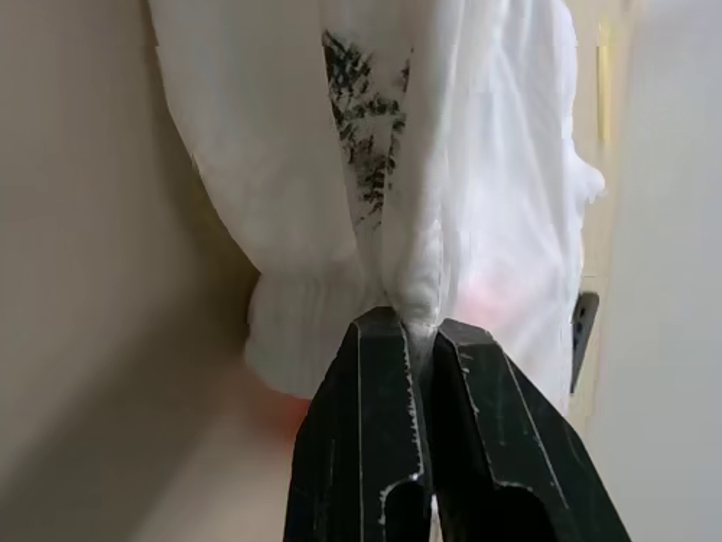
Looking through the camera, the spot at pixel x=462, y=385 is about 6.8 centimeters away.
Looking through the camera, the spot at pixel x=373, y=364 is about 7.0 centimeters away.
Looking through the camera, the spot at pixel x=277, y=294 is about 11.5 centimeters away.
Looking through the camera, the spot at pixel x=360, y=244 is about 8.2 centimeters away.
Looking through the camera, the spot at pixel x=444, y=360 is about 7.4 centimeters away.
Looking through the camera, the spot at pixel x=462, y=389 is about 6.8 centimeters away.
